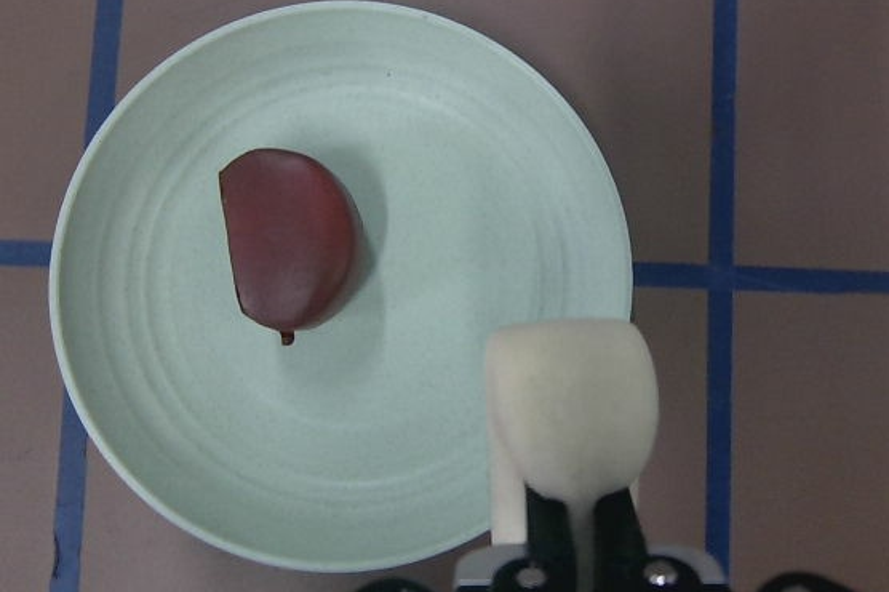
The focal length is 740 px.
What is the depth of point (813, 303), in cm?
29.4
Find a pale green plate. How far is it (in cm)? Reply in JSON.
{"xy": [328, 453], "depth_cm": 27.2}
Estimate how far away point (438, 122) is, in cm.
28.5
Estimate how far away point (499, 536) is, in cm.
15.8
